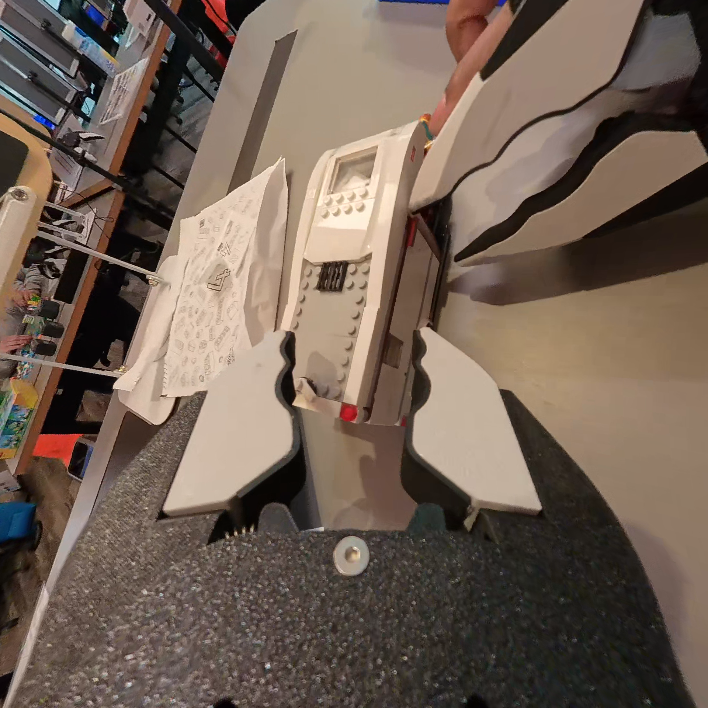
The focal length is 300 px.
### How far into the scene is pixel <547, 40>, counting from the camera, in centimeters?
9.3 cm

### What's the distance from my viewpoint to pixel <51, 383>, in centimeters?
117.9 cm

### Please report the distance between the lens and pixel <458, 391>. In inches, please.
3.6 in

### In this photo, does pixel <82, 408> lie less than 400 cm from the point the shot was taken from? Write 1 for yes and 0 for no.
1

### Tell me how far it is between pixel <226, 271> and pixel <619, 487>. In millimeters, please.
373 mm

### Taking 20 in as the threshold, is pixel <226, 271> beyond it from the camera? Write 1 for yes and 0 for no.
0

